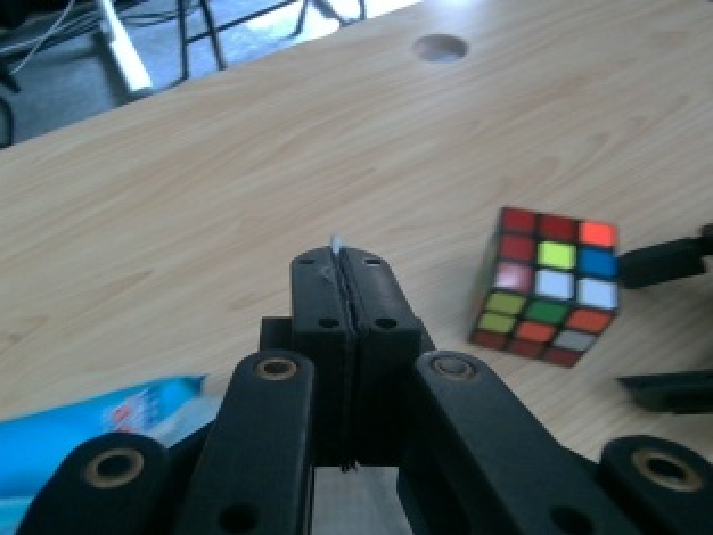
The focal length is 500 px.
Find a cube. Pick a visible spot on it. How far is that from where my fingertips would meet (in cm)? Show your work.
Where the fingertips would meet: pixel (331, 306), depth ≈ 11.4 cm
Cube: pixel (545, 292), depth ≈ 22.8 cm
Forward = object depth - fingertip depth = 22.8 - 11.4 = 11.4 cm
Right of the fingertips ≈ 10.9 cm
Down from the fingertips ≈ 0.1 cm
Total distance = sqrt(forward^2 + right^2 + down^2) = sqrt(11.4^2 + 10.9^2 + 0.1^2) = 15.8 cm
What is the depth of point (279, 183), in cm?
36.7
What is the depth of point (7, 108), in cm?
146.8
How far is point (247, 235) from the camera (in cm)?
33.9
